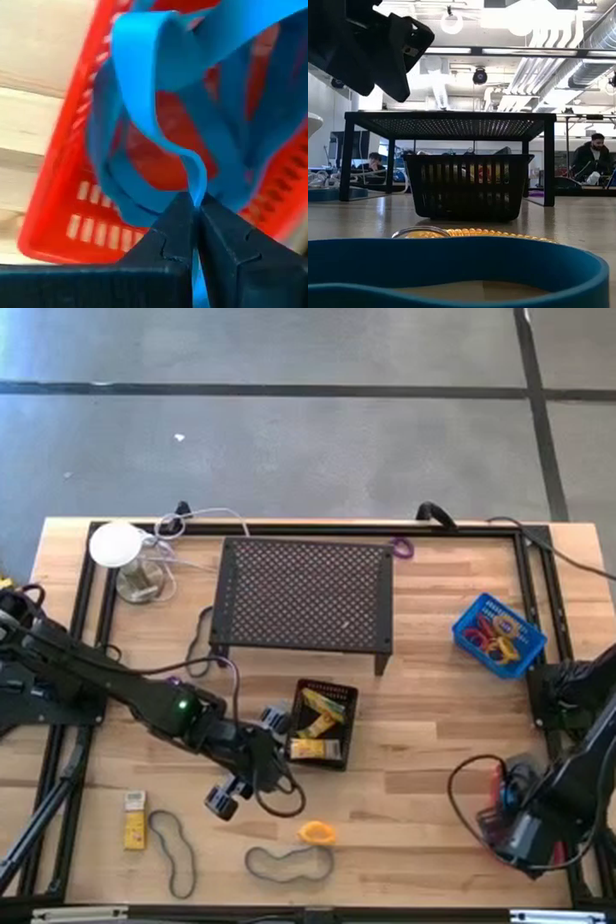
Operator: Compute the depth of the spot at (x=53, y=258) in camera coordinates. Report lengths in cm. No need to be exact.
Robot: 13 cm
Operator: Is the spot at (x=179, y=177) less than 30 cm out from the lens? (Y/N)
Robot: Y
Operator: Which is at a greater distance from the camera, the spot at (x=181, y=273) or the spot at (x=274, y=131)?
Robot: the spot at (x=274, y=131)
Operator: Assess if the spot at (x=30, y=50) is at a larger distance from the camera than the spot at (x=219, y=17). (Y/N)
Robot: Y
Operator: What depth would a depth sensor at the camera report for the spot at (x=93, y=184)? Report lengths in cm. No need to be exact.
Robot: 16 cm
